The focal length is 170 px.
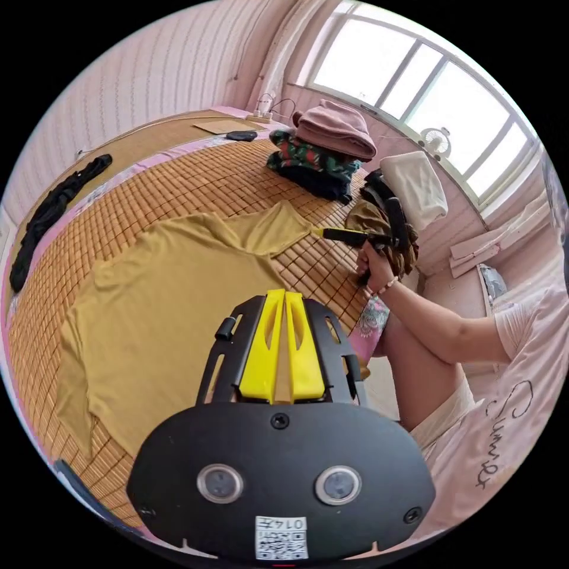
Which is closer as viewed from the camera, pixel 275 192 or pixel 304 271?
pixel 304 271

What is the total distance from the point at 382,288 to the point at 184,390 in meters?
0.450

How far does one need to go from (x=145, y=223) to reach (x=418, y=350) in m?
0.773

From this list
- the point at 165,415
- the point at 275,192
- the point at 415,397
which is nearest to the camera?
the point at 165,415

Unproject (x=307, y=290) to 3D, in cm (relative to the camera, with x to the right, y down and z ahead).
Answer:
(4.6, 0.0, 36.5)

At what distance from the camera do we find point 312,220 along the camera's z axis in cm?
46.9

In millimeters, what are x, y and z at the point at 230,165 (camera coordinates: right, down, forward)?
(-212, -471, 502)

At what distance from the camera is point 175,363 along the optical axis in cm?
22.9

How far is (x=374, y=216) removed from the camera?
0.491 m

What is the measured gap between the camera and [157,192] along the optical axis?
36.4cm

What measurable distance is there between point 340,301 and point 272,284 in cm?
16.3

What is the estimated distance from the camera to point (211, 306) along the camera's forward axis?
289mm

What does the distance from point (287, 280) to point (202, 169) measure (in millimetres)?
516

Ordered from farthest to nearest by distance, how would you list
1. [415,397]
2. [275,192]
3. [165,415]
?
1. [275,192]
2. [415,397]
3. [165,415]

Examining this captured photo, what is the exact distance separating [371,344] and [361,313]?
0.081 meters

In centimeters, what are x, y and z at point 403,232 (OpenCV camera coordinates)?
(25.2, -12.4, 29.5)

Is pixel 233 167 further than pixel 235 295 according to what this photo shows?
Yes

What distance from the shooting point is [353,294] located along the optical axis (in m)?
0.398

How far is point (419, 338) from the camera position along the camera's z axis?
1.051ft

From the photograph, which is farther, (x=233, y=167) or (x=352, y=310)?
(x=233, y=167)

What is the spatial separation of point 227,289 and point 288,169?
0.511 meters

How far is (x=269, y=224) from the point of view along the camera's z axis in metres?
0.421

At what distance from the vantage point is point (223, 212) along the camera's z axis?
39.8 centimetres
